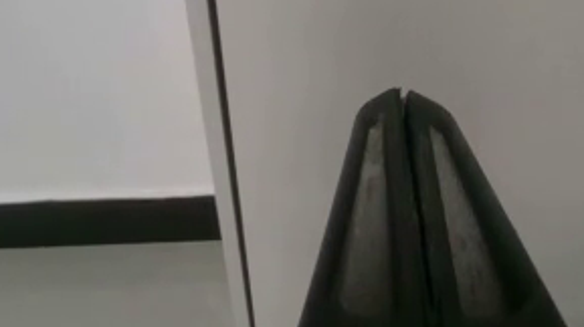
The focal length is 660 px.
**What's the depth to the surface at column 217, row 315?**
79.5 cm

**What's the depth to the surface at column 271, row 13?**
30.1 cm

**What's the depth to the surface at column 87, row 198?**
82.4 cm

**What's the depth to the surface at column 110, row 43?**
68.1 cm

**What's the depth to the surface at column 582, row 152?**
37.6 cm

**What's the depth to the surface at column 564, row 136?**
36.6 cm

